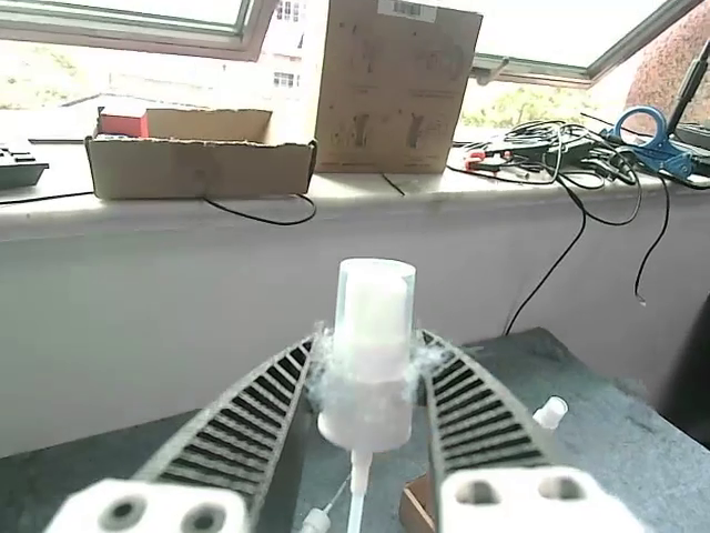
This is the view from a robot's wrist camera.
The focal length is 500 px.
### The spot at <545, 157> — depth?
Approx. 0.702 metres.

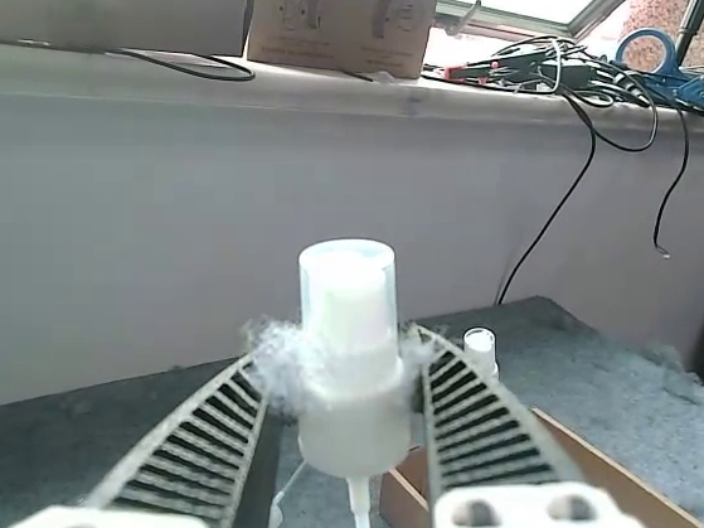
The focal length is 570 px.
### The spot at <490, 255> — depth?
Approx. 0.716 metres.

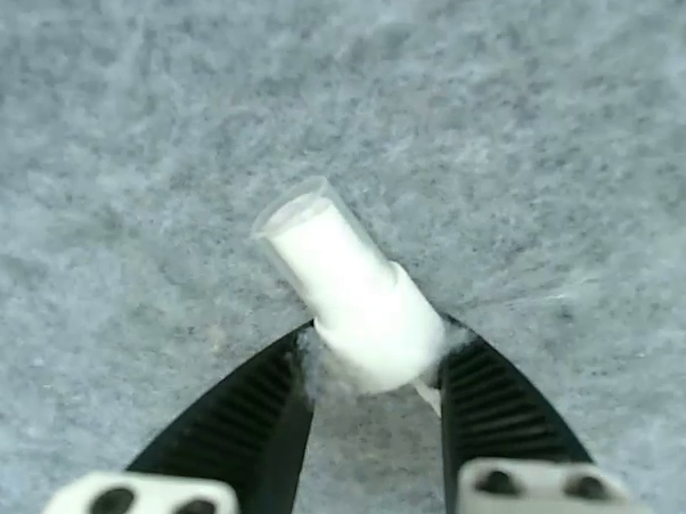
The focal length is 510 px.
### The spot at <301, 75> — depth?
Approx. 0.093 metres.

